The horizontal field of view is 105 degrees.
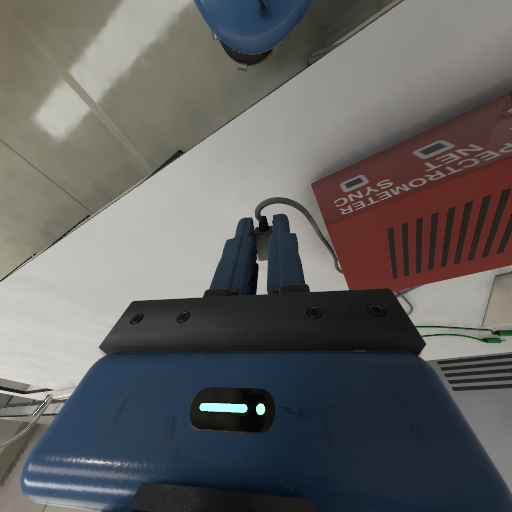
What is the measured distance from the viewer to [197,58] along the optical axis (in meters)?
0.79

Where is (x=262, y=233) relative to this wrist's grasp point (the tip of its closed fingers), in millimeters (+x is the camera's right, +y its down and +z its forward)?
(-2, 2, -9)

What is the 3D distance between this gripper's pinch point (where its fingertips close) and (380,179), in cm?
10.9

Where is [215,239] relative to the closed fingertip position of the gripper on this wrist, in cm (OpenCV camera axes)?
(-6.6, -0.5, 13.3)

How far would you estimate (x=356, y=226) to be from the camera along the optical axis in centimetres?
15.7

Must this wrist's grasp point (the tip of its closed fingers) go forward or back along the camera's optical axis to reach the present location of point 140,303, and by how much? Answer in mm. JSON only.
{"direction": "back", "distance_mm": 77}

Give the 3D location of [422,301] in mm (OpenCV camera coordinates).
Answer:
(313, 86, 365)

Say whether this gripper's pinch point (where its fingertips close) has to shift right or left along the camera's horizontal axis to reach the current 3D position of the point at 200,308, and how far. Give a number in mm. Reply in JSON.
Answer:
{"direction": "left", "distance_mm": 26}

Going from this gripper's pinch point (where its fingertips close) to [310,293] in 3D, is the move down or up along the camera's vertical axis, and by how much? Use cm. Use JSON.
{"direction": "down", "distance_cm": 3.2}

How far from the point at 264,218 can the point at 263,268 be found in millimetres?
46

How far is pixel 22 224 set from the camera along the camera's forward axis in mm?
1448

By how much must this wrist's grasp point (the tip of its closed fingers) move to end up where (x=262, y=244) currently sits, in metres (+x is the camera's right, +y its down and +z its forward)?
(-0.002, 0.010, -0.004)

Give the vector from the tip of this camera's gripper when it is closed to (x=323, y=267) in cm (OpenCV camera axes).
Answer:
(10.2, 3.8, 16.2)

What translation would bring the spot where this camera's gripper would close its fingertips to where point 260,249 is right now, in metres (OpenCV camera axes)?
(-0.003, 0.014, -0.001)

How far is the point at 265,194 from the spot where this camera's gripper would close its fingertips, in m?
0.10

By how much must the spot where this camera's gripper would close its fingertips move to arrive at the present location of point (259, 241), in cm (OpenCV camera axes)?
(-0.4, 0.8, -0.6)

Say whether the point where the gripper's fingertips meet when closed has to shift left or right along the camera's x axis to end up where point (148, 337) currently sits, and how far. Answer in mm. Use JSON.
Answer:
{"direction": "left", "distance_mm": 41}

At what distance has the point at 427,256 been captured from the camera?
0.18m
